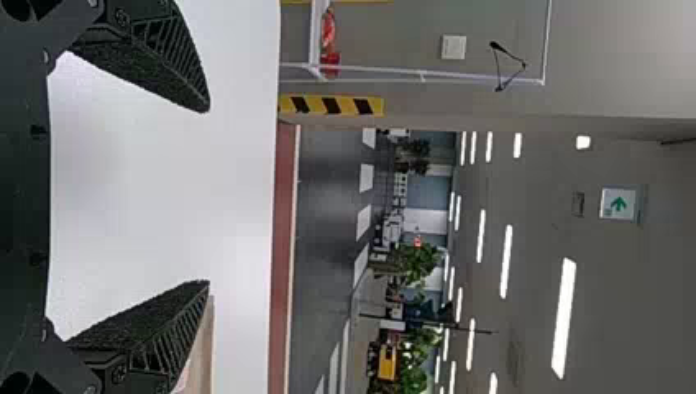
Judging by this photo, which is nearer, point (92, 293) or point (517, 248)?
point (92, 293)

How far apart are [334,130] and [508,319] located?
13.903 ft

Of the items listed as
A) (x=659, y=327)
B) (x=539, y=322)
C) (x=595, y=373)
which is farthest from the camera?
(x=539, y=322)

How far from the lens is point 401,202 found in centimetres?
1045.6

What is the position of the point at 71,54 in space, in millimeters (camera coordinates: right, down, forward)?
(-165, -84, 210)

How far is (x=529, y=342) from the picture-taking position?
15.686 ft

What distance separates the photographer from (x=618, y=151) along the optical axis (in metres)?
3.029

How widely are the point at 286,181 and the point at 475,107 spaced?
5.251 ft

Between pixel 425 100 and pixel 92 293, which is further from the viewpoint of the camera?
pixel 425 100

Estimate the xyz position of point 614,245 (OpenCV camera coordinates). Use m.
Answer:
(2.246, 0.420, 2.965)

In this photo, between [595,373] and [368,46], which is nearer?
[368,46]

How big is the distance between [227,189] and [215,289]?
0.362 feet

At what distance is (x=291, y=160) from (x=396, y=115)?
1.185 m

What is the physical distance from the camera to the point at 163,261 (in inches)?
11.89

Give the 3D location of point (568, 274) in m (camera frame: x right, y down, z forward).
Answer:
(2.321, 0.836, 3.711)

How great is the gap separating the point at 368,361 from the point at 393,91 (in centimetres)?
847.6

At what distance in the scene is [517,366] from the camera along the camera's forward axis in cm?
511.3

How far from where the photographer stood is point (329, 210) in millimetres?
4478

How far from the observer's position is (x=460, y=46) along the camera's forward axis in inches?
75.60

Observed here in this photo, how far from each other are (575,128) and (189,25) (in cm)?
250.5

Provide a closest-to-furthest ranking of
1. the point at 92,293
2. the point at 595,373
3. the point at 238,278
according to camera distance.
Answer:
the point at 92,293
the point at 238,278
the point at 595,373

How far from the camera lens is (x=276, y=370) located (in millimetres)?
3078

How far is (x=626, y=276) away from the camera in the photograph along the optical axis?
9.133 feet
